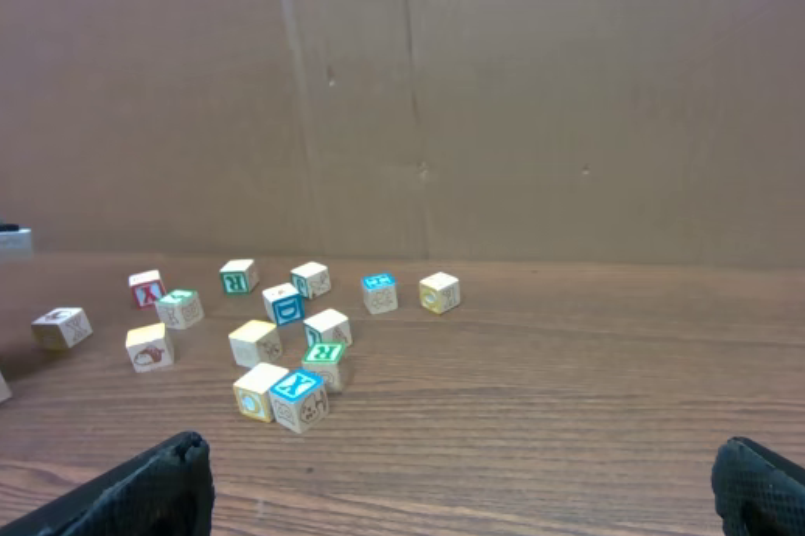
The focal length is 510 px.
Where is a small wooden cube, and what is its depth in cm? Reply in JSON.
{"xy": [62, 327], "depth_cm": 48.1}
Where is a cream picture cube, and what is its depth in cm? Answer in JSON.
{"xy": [148, 341], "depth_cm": 44.1}
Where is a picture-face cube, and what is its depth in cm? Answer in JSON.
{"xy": [300, 404], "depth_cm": 36.1}
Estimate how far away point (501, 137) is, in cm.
57.7
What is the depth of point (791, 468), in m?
0.078
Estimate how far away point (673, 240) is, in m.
0.596
